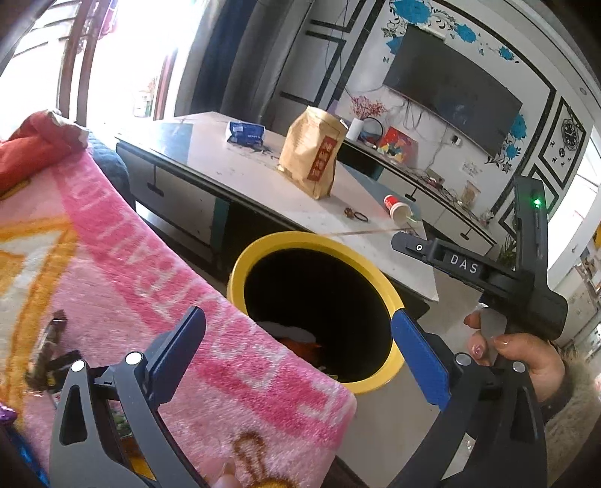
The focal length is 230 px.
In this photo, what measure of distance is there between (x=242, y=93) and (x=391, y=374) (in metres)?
2.258

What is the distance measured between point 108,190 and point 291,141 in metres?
0.569

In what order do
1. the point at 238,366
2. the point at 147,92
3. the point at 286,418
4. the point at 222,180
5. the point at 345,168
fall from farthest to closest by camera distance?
the point at 147,92, the point at 345,168, the point at 222,180, the point at 238,366, the point at 286,418

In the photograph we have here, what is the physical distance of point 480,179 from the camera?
1662 mm

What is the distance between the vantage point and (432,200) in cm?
164.9

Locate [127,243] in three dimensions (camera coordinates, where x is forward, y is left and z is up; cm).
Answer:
(18.9, 17.5, 0.4)

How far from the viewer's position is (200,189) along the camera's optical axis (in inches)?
24.79

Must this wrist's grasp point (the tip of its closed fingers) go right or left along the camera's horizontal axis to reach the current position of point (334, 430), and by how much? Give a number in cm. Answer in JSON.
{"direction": "right", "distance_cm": 2.7}

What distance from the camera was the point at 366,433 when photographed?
1.936ft

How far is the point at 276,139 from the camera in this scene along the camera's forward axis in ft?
3.465

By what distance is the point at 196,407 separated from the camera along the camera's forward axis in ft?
0.385

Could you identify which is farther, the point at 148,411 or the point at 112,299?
the point at 112,299

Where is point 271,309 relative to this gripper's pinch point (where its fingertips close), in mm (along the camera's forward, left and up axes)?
(329, 56, -94)

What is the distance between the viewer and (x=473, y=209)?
1.828m

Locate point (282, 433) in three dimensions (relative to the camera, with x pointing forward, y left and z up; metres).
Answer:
(0.123, 0.012, -0.131)

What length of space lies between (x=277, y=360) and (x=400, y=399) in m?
0.884

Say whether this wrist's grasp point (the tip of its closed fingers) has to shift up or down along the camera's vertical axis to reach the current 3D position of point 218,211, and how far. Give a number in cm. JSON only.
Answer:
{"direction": "up", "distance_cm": 13.8}

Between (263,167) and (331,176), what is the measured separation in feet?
0.778

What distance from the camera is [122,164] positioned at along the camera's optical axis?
0.512m

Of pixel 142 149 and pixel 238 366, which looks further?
pixel 142 149

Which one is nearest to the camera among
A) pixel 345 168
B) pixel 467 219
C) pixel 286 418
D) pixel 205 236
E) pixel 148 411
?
pixel 148 411

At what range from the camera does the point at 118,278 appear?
0.160m

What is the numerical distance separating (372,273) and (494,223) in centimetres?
231.1

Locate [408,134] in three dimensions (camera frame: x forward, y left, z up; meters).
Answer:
(1.774, -1.013, 1.032)

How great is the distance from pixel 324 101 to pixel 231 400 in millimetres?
2359

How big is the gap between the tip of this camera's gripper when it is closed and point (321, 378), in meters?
0.087

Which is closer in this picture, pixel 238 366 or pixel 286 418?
pixel 286 418
